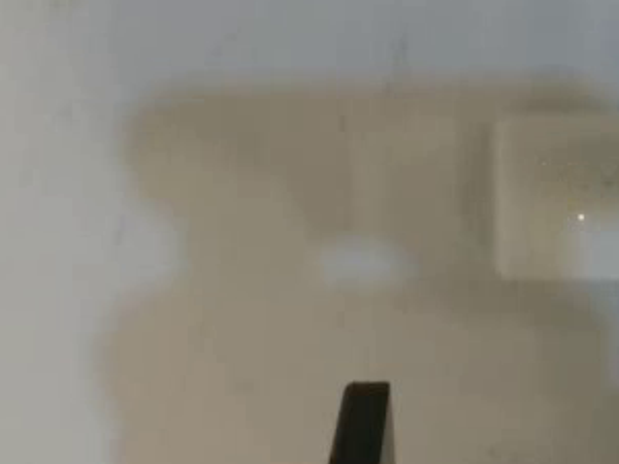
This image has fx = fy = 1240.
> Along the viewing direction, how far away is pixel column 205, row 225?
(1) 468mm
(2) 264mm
2
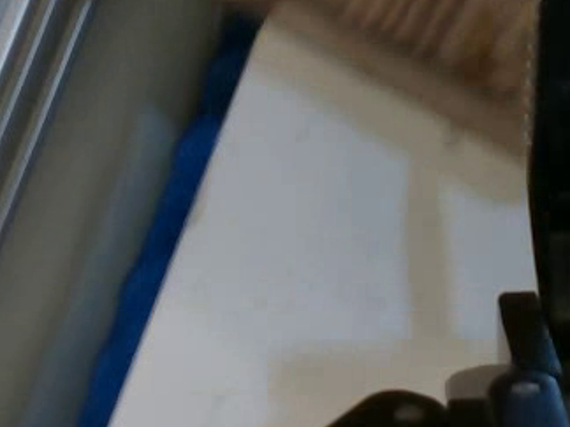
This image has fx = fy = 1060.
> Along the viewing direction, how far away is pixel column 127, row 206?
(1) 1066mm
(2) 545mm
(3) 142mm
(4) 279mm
2
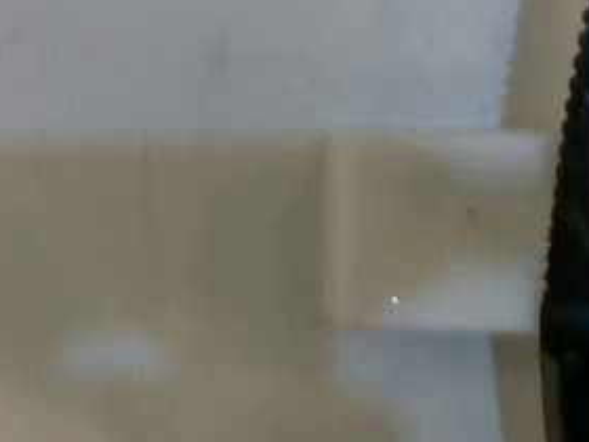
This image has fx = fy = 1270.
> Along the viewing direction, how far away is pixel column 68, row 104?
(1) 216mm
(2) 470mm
1
